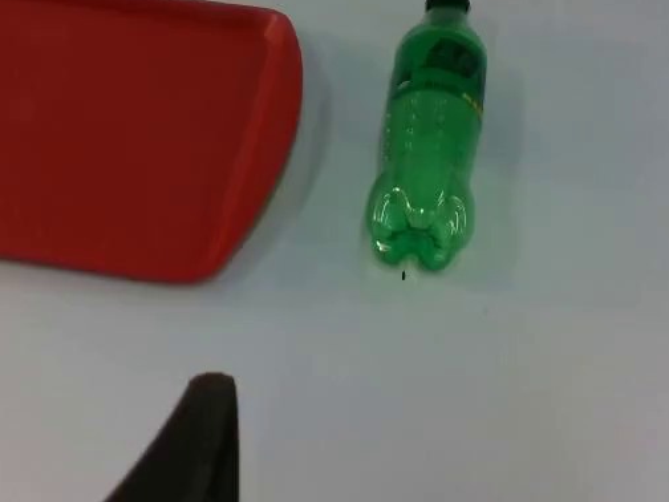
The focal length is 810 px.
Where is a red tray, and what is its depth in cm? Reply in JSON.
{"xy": [49, 124], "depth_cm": 55.2}
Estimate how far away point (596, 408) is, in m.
0.416
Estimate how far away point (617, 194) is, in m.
0.511
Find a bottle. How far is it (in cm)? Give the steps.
Location: (421, 210)
Edges: (386, 120), (480, 128)
Span in the image = sqrt((480 - 386)^2 + (128 - 120)^2) = 94 px
Actual span ≈ 5.6 cm
Distance from the camera = focal length * actual span / span in the image = 810 * 5.6 / 94 = 48.3 cm
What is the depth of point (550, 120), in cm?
55.7
